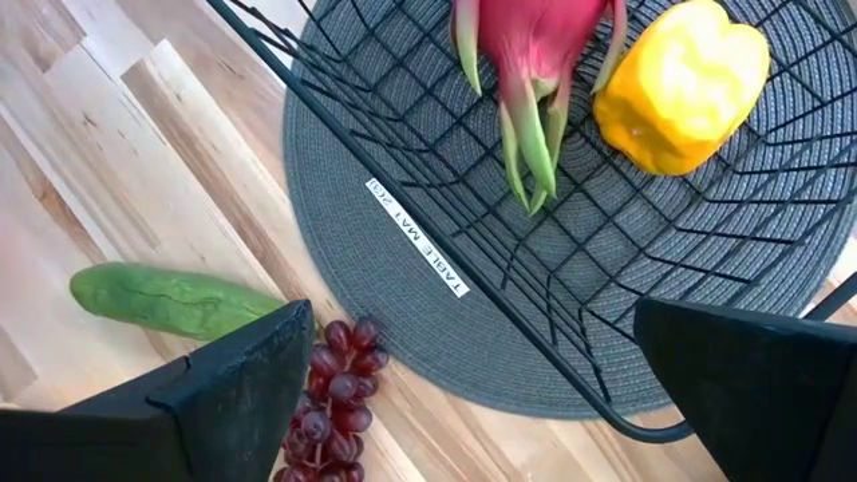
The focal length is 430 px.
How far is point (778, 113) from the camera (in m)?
0.27
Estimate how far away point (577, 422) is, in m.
0.28
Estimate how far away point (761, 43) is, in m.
0.22
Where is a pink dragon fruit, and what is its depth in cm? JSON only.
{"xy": [528, 54], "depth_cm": 22.7}
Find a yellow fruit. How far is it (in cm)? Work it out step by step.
Pixel: (683, 87)
Opposite edges: (632, 47), (736, 128)
Size in pixels = sqrt((736 - 632)^2 + (128 - 47)^2) = 132 px
True size ≈ 6.7 cm
Distance = focal length * true size / size in pixels = 430 * 6.7 / 132 = 21.8 cm
